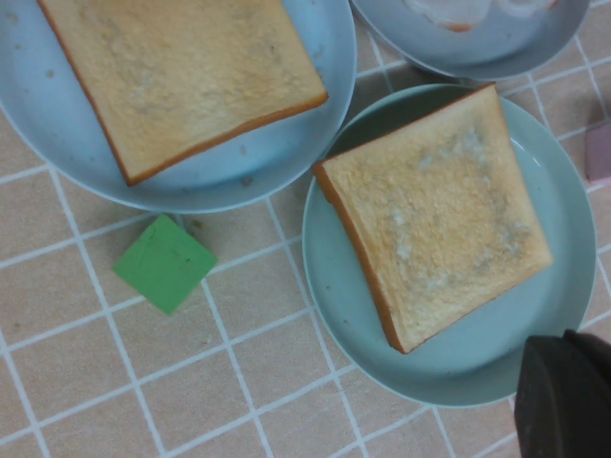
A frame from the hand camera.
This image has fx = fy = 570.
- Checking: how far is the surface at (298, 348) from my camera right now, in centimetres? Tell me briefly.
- The surface at (298, 348) has a depth from the camera of 31.8 cm.
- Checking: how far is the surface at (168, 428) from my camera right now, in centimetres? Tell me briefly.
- The surface at (168, 428) has a depth from the camera of 29.7 cm.
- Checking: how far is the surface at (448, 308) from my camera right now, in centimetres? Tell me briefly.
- The surface at (448, 308) has a depth from the camera of 31.9 cm.
